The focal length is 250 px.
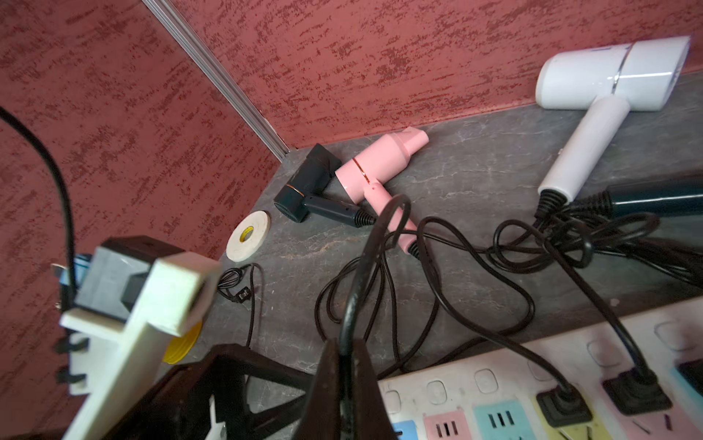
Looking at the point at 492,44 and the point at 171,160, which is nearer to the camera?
the point at 492,44

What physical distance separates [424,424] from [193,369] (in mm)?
185

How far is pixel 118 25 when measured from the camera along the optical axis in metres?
0.484

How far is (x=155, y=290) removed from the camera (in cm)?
10.8

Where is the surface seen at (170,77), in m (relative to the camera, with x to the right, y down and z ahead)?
(-0.399, -0.292, 0.557)

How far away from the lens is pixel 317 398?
0.067m

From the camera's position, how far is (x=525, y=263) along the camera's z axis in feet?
0.850

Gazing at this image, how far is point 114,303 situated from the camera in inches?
4.18

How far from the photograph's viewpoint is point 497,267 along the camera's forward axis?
0.274 meters

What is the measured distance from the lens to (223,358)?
0.174 meters

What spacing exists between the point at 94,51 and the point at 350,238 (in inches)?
22.80

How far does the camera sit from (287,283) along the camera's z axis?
0.426m

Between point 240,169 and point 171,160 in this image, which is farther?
point 240,169

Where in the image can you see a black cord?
(363, 262)

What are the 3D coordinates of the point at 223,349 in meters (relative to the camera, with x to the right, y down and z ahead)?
(-0.091, 0.091, 0.181)

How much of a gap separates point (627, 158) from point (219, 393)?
1.459ft

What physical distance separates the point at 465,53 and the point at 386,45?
129 millimetres

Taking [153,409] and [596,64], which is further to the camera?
[596,64]
